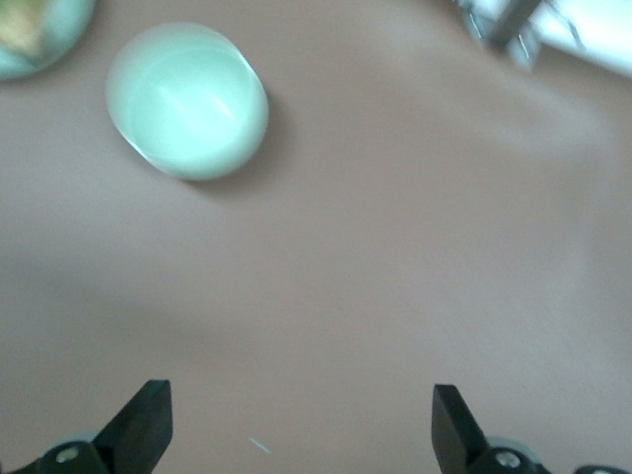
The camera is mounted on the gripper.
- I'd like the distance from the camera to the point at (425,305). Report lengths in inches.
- 17.5 in.
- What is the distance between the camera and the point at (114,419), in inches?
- 4.9 in.
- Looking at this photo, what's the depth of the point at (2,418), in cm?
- 43.3 cm.
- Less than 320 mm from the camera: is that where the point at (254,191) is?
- No.
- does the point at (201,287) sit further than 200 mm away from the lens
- Yes.
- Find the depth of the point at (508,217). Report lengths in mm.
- 456 mm.
